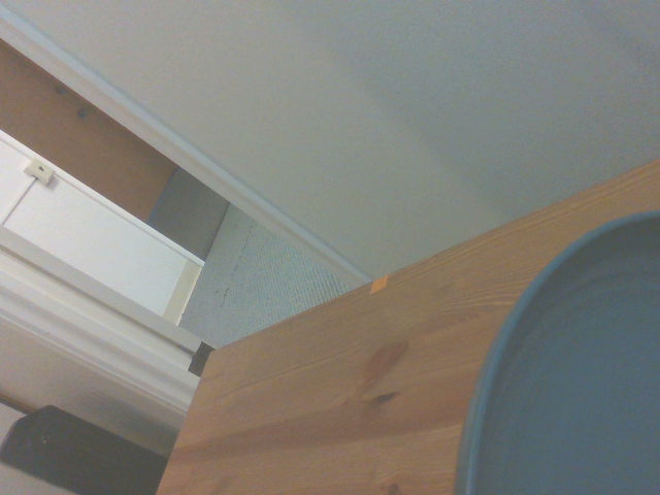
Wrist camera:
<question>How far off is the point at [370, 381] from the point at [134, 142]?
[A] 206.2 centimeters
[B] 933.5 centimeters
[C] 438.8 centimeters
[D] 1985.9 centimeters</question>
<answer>C</answer>
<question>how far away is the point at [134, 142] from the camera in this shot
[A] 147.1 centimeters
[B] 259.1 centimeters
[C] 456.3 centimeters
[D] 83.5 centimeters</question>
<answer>C</answer>
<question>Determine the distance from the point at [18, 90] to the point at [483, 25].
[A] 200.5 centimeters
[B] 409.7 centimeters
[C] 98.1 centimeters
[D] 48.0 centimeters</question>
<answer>B</answer>
